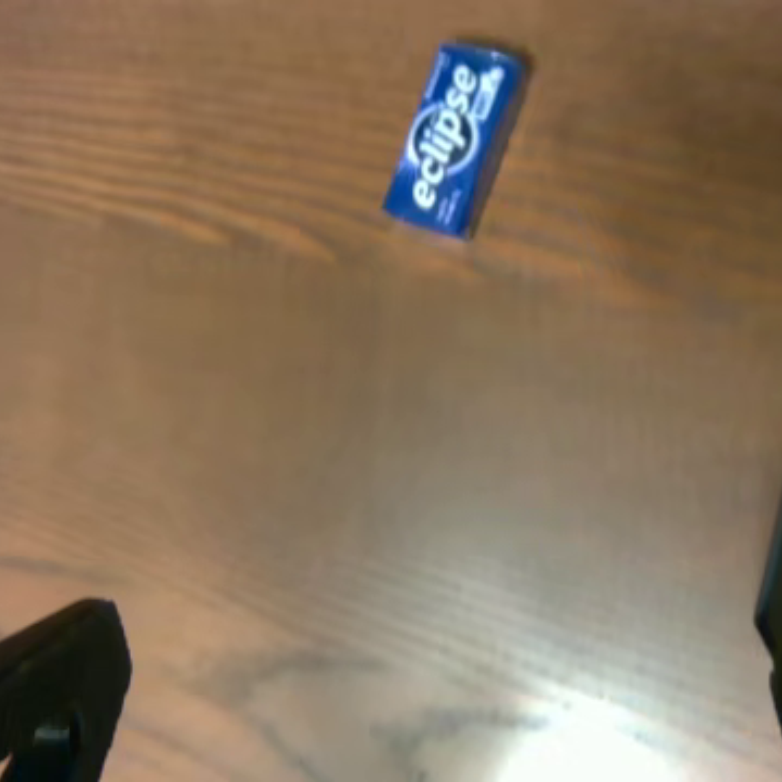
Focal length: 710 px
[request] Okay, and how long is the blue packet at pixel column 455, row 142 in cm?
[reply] 7.8
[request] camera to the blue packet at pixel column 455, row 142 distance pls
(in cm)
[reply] 29.6
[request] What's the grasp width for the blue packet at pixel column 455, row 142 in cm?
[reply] 3.9
